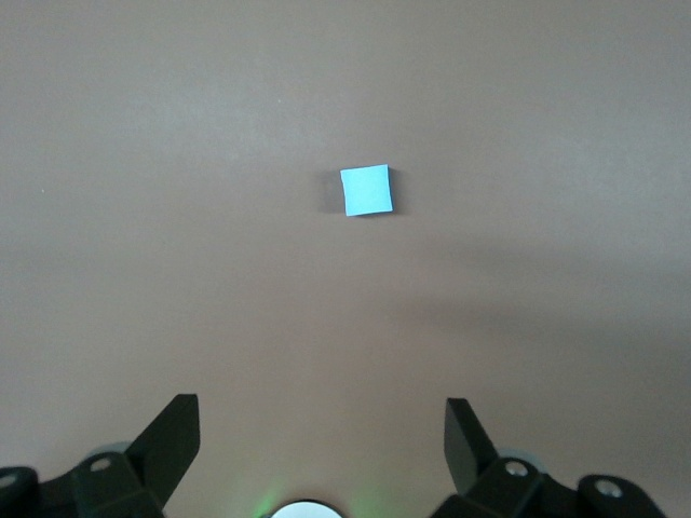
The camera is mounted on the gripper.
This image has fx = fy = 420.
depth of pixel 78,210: 63.0 cm
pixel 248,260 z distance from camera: 63.0 cm
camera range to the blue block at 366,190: 54.6 cm
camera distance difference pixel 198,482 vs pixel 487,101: 13.9 cm
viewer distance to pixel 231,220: 62.0 cm
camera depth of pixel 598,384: 63.4 cm
